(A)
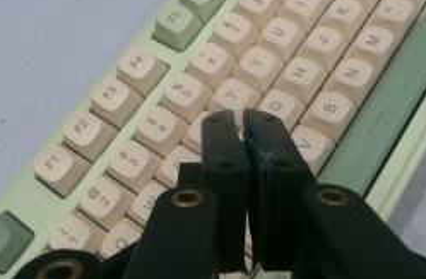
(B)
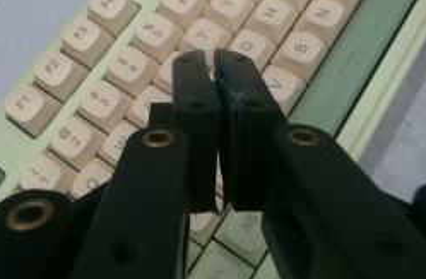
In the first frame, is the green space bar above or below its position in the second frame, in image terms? Below.
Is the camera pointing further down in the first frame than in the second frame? No.
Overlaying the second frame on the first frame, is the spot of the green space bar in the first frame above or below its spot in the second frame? Below.
